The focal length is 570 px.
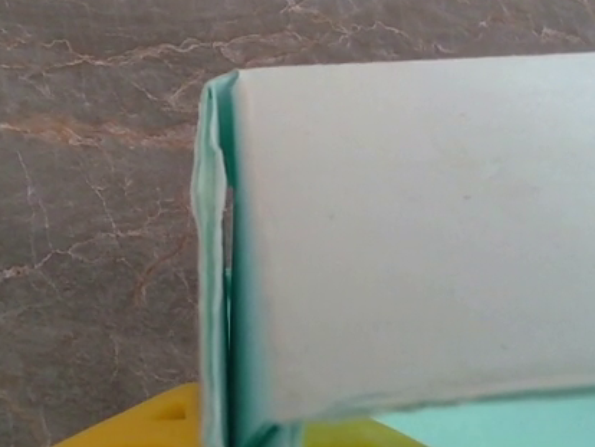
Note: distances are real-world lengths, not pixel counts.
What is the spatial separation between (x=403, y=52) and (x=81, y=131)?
165 mm

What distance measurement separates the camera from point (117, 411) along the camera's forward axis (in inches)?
6.23

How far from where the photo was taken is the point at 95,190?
0.178 metres

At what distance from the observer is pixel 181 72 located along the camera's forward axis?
0.694ft

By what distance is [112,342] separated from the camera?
0.540 ft

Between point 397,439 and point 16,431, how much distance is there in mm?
115

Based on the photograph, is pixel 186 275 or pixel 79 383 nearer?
pixel 79 383

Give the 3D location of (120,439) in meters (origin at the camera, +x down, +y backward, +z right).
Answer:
(0.027, -0.070, -0.023)

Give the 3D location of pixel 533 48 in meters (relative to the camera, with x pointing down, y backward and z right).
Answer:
(-0.100, -0.336, 0.134)

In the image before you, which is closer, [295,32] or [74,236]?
[74,236]

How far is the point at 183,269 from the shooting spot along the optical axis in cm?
18.4

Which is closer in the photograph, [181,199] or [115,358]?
[115,358]

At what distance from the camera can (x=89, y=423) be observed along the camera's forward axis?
154 millimetres

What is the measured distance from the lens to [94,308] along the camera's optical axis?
16.5 centimetres

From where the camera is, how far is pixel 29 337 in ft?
0.504

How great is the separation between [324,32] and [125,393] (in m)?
0.178

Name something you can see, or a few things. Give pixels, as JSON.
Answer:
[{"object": "paper box", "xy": [454, 278]}]

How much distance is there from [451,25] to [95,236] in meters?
0.225
